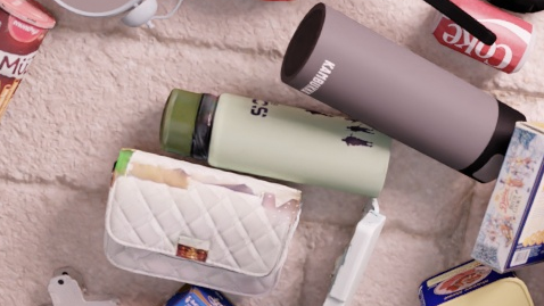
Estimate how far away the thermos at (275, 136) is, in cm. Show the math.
Edges: (162, 117), (389, 163)
True span parallel to the image plane ≈ 23.7 cm
Apparent span = √((389 − 162)² + (163 − 117)²) = 232 px
Focal length ≈ 1040 px
Distance from the camera = focal length × true span / apparent span = 1040 × 23.7 / 232 = 106.2 cm
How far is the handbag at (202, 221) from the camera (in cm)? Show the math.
Edges: (105, 204), (288, 247)
True span parallel to the image plane ≈ 19.5 cm
Apparent span = √((288 − 105)² + (247 − 204)²) = 188 px
Distance from the camera = focal length × true span / apparent span = 1040 × 19.5 / 188 = 107.9 cm
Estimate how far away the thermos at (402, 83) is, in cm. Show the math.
Edges: (292, 36), (506, 150)
True span parallel to the image plane ≈ 23.6 cm
Apparent span = √((506 − 292)² + (150 − 36)²) = 242 px
Distance from the camera = focal length × true span / apparent span = 1040 × 23.6 / 242 = 101.4 cm
